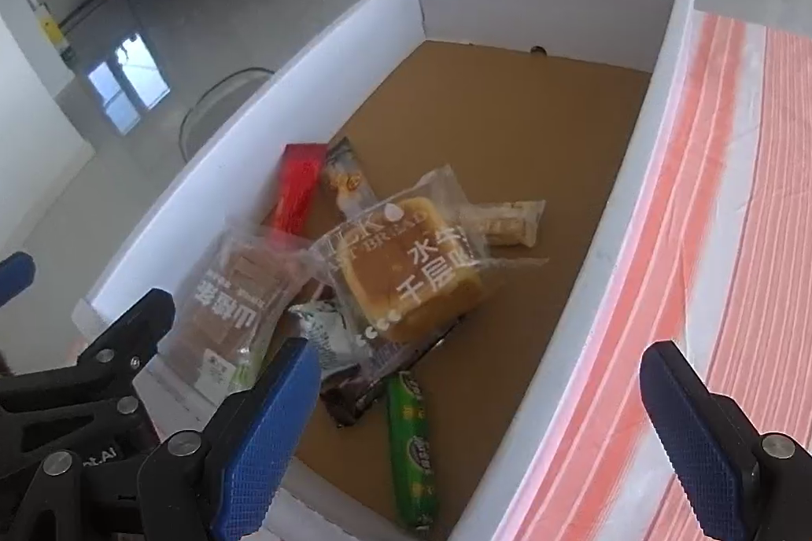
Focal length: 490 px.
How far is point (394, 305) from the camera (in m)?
0.265
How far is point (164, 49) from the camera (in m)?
2.166
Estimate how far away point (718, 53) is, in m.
0.467
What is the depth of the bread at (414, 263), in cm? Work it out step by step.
Physical span ≈ 7.5 cm
Edges: (354, 298), (464, 236)
Apparent span = √((464 - 354)² + (298 - 236)²) = 126 px
Distance = focal length · physical span / apparent span = 490 · 7.5 / 126 = 29.2 cm
